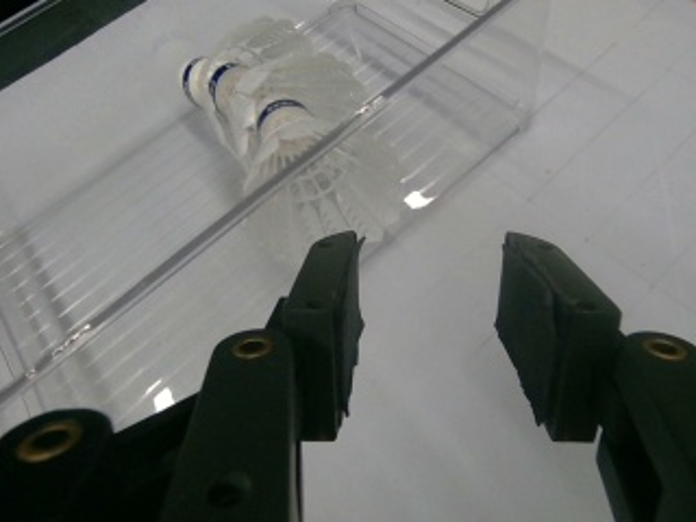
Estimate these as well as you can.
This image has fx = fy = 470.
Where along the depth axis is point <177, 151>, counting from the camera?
Depth: 263 millimetres.
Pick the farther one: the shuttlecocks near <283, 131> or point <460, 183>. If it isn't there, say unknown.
Point <460, 183> sits farther back.
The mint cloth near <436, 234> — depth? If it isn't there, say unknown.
unknown
